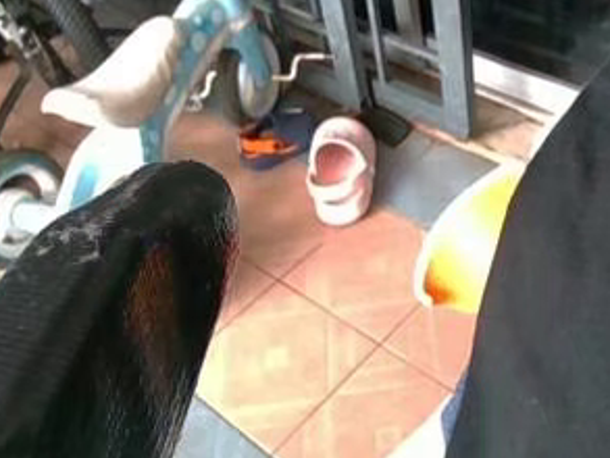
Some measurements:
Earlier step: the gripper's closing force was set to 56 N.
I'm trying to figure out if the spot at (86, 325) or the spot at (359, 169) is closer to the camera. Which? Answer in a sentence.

It's the spot at (86, 325).

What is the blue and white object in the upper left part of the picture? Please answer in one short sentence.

It is a child's ride-on toy with a seat and wheels.

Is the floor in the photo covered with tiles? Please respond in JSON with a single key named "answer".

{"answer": "yes"}

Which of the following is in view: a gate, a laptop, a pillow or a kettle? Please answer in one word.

Gate

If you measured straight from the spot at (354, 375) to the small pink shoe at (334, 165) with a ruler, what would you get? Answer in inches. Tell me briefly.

Estimated: 12.2 inches.

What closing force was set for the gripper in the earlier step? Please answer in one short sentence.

The gripper's closing force was set to 56 N.

